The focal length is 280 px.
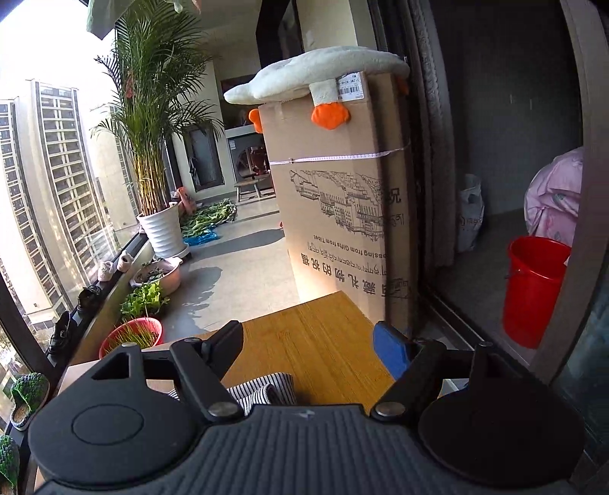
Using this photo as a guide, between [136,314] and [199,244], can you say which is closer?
[136,314]

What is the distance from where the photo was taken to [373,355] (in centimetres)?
33.6

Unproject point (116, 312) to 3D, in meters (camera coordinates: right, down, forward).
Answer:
(-1.022, 0.288, 1.261)

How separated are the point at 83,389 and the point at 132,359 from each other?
21mm

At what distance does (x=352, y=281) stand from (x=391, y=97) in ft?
1.752

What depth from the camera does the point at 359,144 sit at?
2.022 ft

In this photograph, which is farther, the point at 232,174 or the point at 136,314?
the point at 232,174

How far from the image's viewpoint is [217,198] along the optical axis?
11.928ft

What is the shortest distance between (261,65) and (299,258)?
139.14 inches

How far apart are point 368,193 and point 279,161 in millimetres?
383

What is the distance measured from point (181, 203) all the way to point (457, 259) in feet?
9.696

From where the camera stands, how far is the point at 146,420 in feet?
0.152

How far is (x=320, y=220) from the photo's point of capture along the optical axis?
868mm

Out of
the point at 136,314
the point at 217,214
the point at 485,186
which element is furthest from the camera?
the point at 217,214

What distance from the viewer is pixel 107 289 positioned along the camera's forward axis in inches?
51.31

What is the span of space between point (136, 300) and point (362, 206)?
4.121 ft

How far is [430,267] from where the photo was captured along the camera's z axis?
1.291 meters

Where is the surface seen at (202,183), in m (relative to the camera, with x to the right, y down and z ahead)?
(-1.456, -1.056, 3.690)

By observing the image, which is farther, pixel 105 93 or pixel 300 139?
pixel 105 93

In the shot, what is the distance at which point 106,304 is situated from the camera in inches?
47.31

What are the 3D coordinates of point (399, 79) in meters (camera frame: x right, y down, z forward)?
(0.235, -0.457, 0.591)

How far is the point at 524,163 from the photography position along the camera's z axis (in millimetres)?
1614

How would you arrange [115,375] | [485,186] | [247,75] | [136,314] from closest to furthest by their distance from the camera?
1. [115,375]
2. [136,314]
3. [485,186]
4. [247,75]
